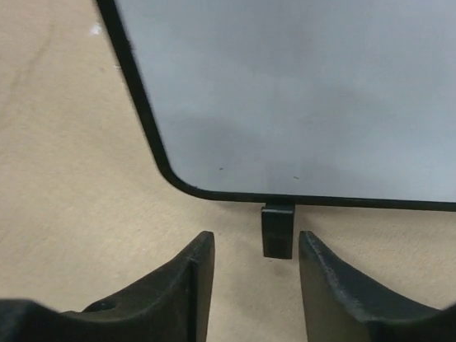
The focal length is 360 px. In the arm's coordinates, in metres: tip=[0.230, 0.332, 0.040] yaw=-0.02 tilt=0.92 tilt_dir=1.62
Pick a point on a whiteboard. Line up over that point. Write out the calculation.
Whiteboard: at (398, 99)
Spot straight below the gripper: (258, 237)
Offset right in the image ≈ 0.045 m
Offset up in the image ≈ 0.044 m
Image right, in the arm's axes = (cos(yaw), sin(yaw)) = (cos(-0.02), sin(-0.02)) = (1.000, -0.020)
Image up, in the arm's axes = (-sin(yaw), cos(yaw)) = (0.020, 1.000)
Move = offset right * image right + offset up * image up = 0.045 * (1.000, -0.020) + 0.044 * (0.020, 1.000) = (0.046, 0.043) m
New position = tip + move = (0.230, 0.332) + (0.046, 0.043) = (0.276, 0.375) m
Length of the move = sqrt(0.046^2 + 0.043^2) = 0.063 m
Already lined up (within 0.02 m)? 0.063 >= 0.02, so no
